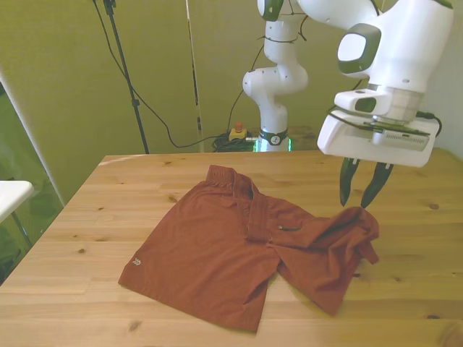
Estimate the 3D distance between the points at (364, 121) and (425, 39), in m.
0.135
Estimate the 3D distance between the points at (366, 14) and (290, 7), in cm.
23.0
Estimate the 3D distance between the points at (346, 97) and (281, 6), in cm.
44.8
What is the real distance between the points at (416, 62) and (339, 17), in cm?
28.6
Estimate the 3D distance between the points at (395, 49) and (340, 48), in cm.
11.7
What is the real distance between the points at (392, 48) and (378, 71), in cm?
3.7
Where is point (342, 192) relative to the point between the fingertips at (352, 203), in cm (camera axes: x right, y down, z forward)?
-2.6, -2.2, -1.5
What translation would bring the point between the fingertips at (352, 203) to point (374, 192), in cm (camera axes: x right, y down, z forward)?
3.2, -2.2, -2.0
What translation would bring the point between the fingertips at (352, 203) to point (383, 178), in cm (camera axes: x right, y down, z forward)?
4.2, -5.0, -3.1
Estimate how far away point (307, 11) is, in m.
0.648
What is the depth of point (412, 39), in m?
0.405
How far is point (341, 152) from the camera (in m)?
0.488
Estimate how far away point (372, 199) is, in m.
0.533
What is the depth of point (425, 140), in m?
0.484
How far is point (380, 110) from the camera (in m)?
0.443
